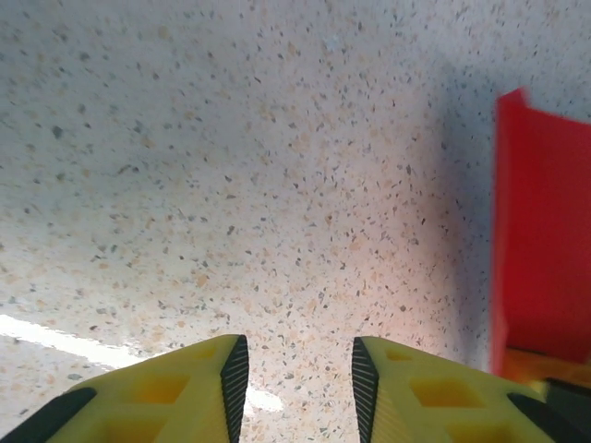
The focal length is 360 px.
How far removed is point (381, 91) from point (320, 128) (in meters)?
0.039

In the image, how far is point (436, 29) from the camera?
0.185 m

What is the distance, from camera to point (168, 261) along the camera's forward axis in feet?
0.482

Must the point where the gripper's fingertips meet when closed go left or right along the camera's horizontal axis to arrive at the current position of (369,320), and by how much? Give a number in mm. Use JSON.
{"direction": "right", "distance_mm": 38}

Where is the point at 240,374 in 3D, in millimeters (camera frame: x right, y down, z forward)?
(-14, 39, 90)

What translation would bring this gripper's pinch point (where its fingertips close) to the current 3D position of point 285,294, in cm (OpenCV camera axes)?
(-0.6, 0.0, 7.5)

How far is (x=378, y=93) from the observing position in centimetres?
17.6

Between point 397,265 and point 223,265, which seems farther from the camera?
point 397,265

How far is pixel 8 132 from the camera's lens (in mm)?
123

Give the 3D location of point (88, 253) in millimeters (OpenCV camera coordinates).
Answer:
(-79, 12, 136)

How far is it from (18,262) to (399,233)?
16.6cm

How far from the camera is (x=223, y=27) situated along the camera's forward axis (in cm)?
14.6

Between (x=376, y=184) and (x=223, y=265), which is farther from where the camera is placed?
(x=376, y=184)

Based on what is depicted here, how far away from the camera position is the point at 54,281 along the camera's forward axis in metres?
0.132

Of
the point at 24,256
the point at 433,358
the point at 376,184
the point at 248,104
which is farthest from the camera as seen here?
the point at 376,184

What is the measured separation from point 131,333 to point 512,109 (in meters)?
0.187

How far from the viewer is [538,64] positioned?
0.215 meters

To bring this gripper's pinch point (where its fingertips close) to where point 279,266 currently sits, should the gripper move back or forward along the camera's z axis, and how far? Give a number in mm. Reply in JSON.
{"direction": "forward", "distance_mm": 72}

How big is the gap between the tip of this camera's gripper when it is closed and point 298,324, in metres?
0.081

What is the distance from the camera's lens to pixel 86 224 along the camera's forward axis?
13.4 centimetres

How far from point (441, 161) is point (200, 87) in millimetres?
130

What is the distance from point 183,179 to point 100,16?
6.5cm

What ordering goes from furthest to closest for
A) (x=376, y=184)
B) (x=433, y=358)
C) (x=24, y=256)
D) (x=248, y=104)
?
(x=376, y=184) → (x=248, y=104) → (x=24, y=256) → (x=433, y=358)

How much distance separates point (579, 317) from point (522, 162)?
2.85 inches

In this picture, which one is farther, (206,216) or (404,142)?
(404,142)

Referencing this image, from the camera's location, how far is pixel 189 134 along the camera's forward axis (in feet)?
0.476

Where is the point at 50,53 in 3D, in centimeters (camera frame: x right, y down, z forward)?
(-8.6, -5.9, 12.5)
